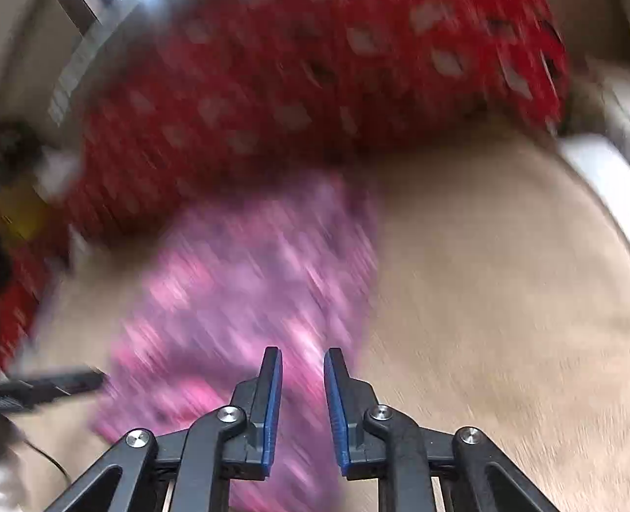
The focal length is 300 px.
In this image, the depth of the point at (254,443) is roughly 68 millimeters.
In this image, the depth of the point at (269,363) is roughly 107 millimeters.
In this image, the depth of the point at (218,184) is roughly 452 millimeters.
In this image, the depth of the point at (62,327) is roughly 433 millimeters.
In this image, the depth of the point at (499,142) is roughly 249 millimeters.
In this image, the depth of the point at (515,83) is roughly 239 millimeters.
